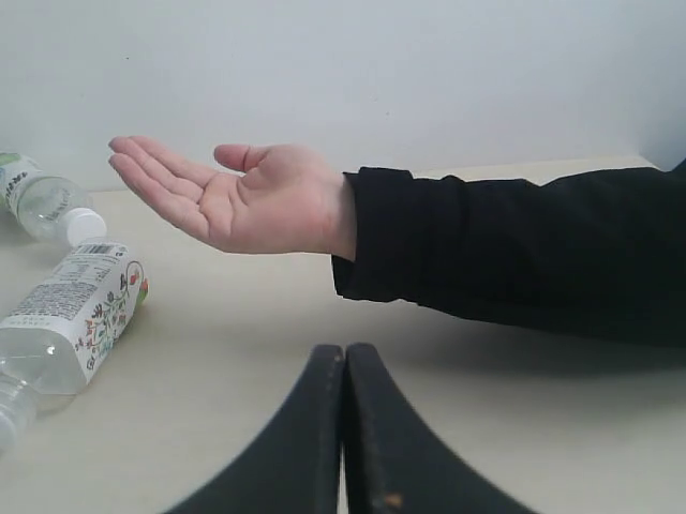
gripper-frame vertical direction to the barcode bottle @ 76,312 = down
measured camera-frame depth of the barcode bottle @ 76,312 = 37.0 cm
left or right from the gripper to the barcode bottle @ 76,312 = left
